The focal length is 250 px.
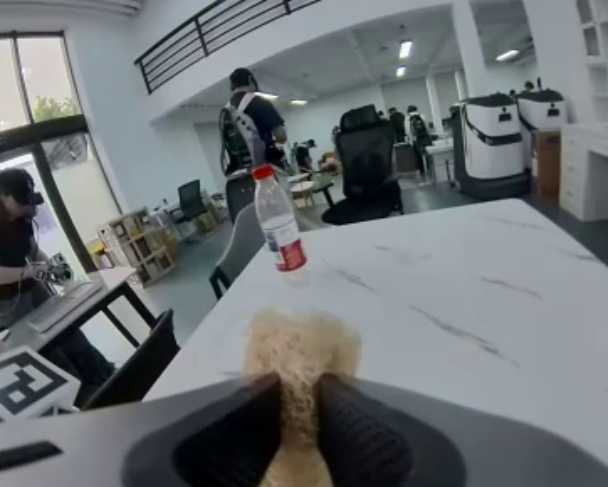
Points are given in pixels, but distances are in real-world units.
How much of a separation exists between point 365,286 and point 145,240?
3.14 m

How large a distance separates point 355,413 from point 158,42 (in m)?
5.46

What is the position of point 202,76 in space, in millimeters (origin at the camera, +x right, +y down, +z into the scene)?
(-1570, -2602, 3390)

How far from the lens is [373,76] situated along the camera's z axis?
16.240ft

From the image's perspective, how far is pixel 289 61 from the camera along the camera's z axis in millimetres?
3810

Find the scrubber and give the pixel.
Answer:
(298, 353)

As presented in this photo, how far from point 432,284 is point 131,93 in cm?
533.8

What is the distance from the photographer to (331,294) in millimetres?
416

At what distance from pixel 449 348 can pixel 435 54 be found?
6442 millimetres

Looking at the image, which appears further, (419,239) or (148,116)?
(148,116)

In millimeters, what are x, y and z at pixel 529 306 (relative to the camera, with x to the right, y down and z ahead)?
(290, 79, 257)

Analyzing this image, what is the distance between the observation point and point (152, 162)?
4025 millimetres

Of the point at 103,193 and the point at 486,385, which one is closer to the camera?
the point at 486,385

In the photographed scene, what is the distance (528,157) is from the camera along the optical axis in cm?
199.6

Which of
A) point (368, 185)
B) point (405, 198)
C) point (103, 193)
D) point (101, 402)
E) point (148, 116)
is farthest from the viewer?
point (148, 116)

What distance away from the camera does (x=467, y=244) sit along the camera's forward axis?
1.401ft

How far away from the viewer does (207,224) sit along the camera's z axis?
4.49 meters

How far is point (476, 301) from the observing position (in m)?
0.30
